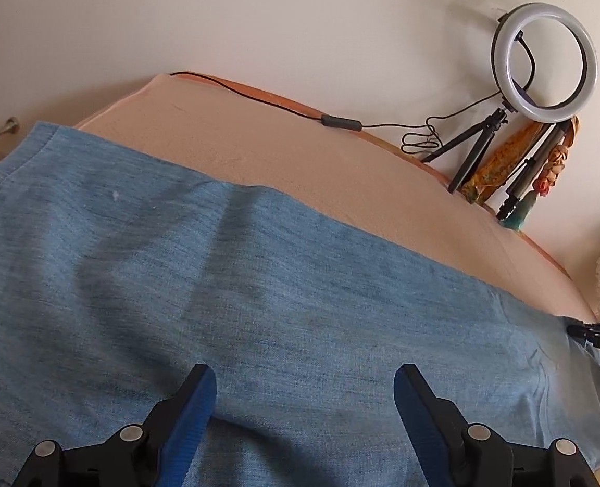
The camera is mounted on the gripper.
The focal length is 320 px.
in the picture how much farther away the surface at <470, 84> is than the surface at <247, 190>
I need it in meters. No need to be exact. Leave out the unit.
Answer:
0.27
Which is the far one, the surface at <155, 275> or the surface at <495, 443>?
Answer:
surface at <155, 275>
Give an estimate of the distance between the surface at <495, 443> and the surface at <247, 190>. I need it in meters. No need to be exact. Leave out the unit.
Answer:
0.22
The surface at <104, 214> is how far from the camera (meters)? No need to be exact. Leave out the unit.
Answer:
0.17
